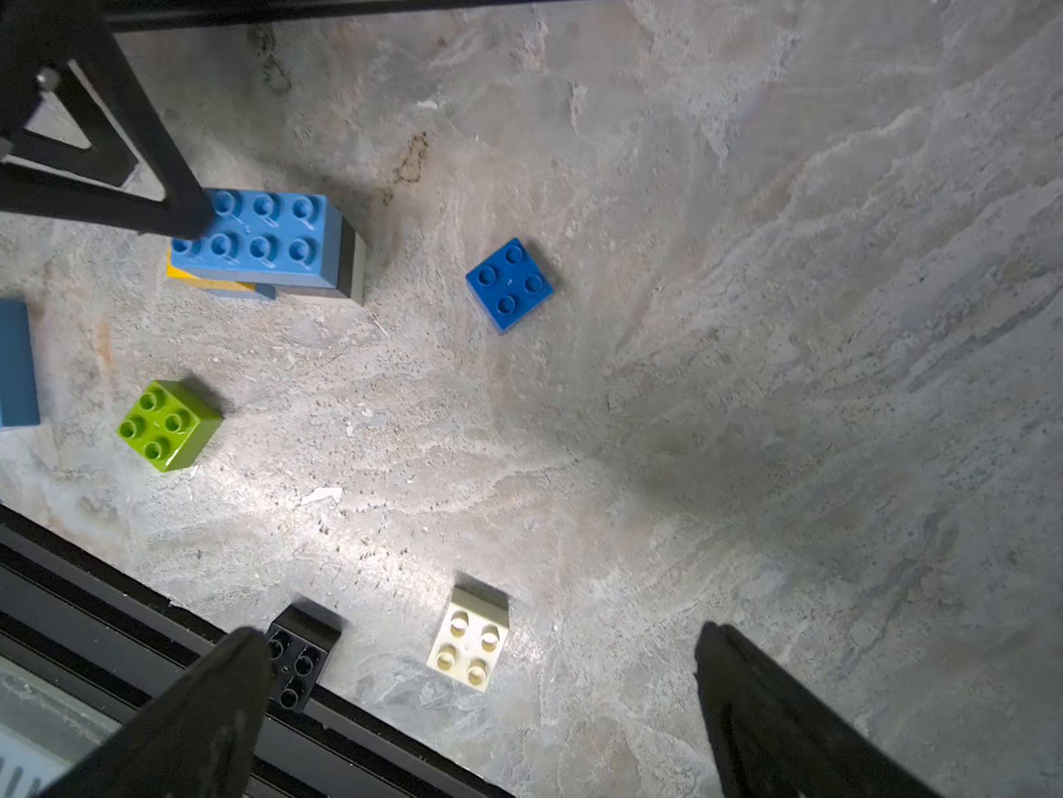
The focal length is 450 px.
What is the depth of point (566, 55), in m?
0.244
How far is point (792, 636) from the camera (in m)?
0.241
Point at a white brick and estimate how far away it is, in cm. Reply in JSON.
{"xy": [468, 640], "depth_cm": 22.1}
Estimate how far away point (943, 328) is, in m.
0.244
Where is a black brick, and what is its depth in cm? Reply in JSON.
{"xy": [298, 656], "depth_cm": 21.7}
